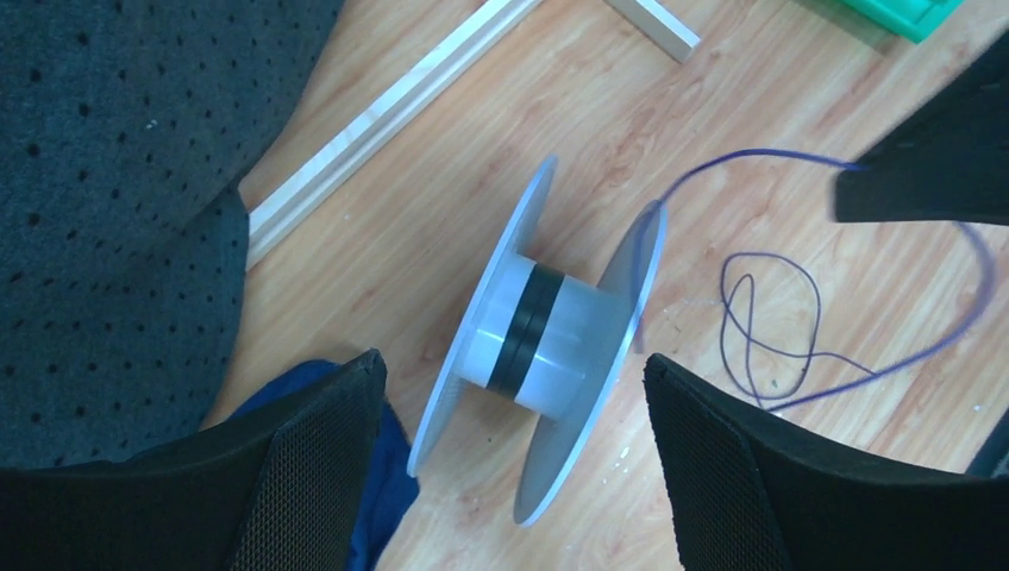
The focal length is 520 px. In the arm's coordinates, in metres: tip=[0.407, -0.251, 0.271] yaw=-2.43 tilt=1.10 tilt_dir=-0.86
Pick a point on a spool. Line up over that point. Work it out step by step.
Spool: pixel (540, 344)
Spot straight below the gripper: (510, 378)
Error right in the image ≈ 0.016 m
Error up in the image ≈ 0.018 m
Image right, in the arm's axes = (cos(yaw), sin(yaw)) = (cos(-2.43), sin(-2.43)) = (-0.757, -0.653)
Image up, in the arm's axes = (-sin(yaw), cos(yaw)) = (0.653, -0.757)
Move = error right × image right + error up × image up = 0.016 × (-0.757, -0.653) + 0.018 × (0.653, -0.757) = (0.000, -0.024) m
Target = tip + move = (0.407, -0.251) + (0.000, -0.024) = (0.407, -0.275) m
Length of the move = √(0.000² + (-0.024)²) = 0.024 m
Lined up to begin with (within 0.02 m)? 0.024 ≥ 0.02, so no
